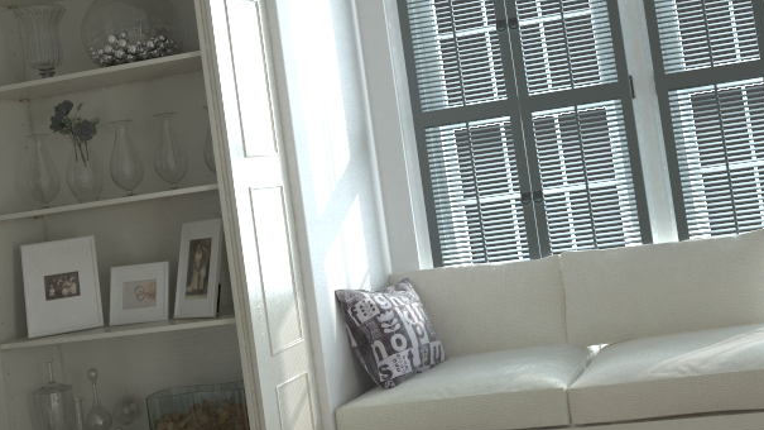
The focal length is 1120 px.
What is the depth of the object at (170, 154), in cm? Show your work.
Edge pixels: (171, 112), (171, 186)
Real size ~ 23.8 cm
Size in pixels = 186 - 112 = 74 px
Distance = focal length * real size / size in pixels = 1120 * 23.8 / 74 = 360.2 cm
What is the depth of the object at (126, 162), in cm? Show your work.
Edge pixels: (128, 120), (128, 194)
Real size ~ 24.5 cm
Size in pixels = 194 - 120 = 74 px
Distance = focal length * real size / size in pixels = 1120 * 24.5 / 74 = 370.8 cm
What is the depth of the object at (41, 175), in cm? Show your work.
Edge pixels: (43, 135), (43, 207)
Real size ~ 23.9 cm
Size in pixels = 207 - 135 = 72 px
Distance = focal length * real size / size in pixels = 1120 * 23.9 / 72 = 371.8 cm
